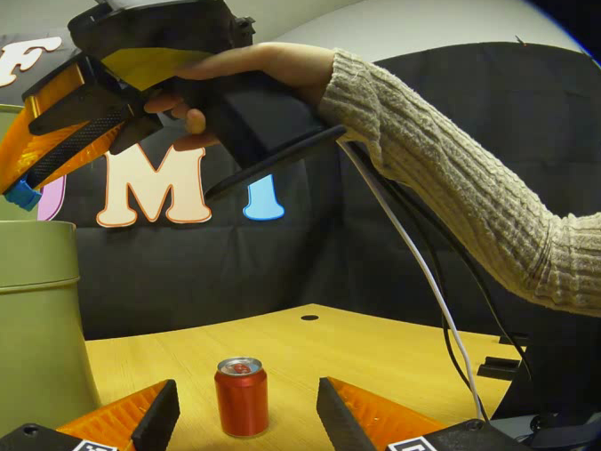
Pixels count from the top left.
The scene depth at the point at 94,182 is 58.3 cm.
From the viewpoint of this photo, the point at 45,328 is 9.5 cm away.
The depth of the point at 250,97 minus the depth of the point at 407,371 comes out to -24.3 cm.
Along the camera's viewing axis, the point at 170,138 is 74.7 cm out.
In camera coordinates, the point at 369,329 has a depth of 63.4 cm.
